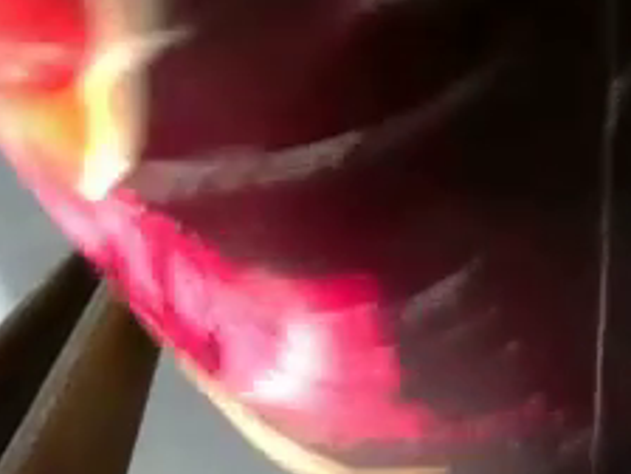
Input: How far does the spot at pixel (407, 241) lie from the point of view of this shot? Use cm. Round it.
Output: The depth is 6 cm.
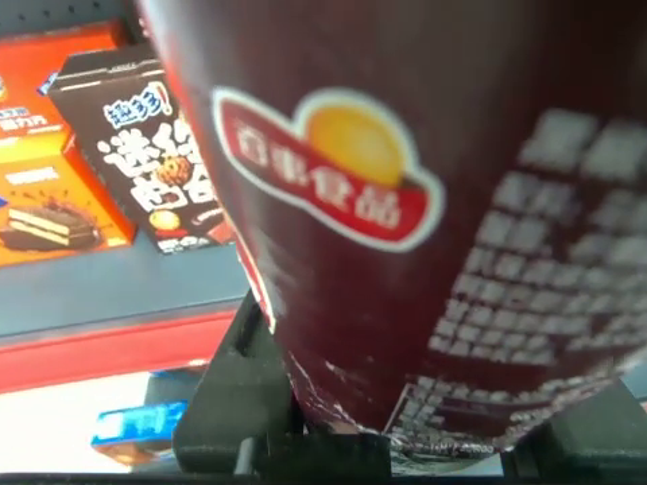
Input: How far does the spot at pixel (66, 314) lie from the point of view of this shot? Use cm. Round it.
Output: The depth is 34 cm.
